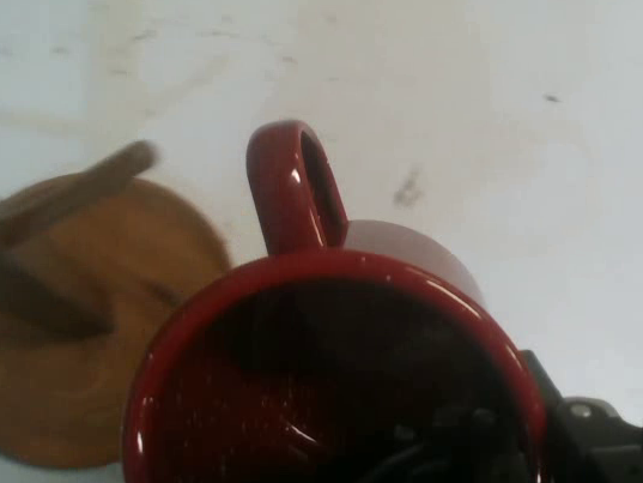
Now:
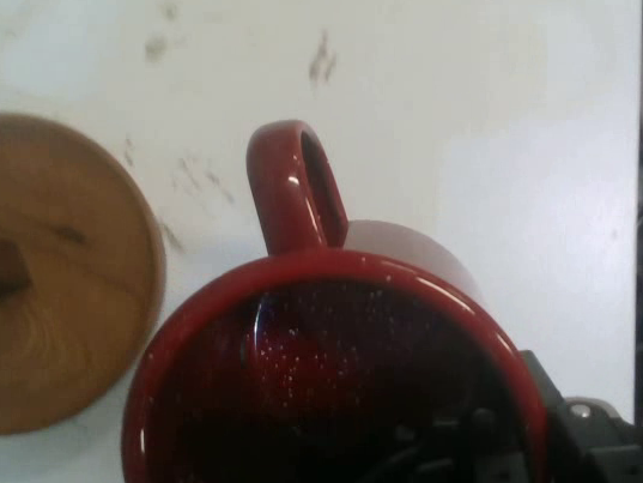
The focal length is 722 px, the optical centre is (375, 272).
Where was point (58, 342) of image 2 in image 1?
[127, 388]
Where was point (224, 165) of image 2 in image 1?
hidden
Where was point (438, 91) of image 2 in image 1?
[503, 237]
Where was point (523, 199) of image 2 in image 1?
[564, 343]
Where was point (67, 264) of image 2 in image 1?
[153, 319]
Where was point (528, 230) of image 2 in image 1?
[565, 371]
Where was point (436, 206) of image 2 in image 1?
hidden
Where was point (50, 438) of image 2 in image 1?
[92, 480]
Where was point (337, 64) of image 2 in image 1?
[420, 197]
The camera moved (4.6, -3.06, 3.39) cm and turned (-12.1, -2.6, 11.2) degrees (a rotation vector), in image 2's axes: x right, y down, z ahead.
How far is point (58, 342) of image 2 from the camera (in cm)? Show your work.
Match in image 1: (127, 388)
Lens distortion: small
Corrected for the turn = (127, 388) rotated by (12.1, 2.6, -11.2) degrees = (179, 276)
Shift in x = 179 - 58 = 121 px
Pixels from centre = 179 - 375 = -196 px
Depth = (focal length * move right - pixels from centre * move ahead) / shift = (722 * 4.6 - (-196) * 3.39) / 121 = (3321.2 - (-664.44)) / 121 = 3985.64 / 121 = 32.9 cm
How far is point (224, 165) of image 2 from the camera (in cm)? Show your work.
Match in image 1: hidden, so can't triangulate
Depth by eye ~ 35.5 cm
